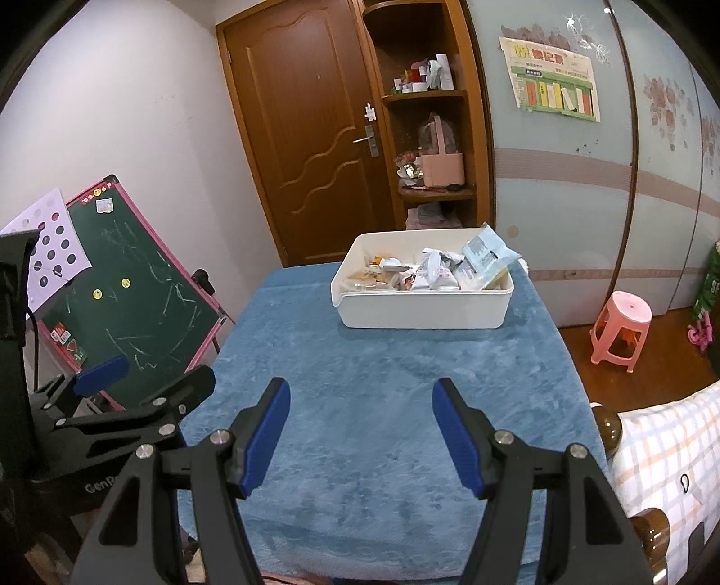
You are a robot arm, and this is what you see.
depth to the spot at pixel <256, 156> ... 1.477 m.
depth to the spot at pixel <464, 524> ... 0.216 m.
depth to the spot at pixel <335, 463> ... 0.311 m.
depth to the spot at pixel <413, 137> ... 1.282 m.
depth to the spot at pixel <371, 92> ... 1.166 m.
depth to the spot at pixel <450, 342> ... 0.437 m.
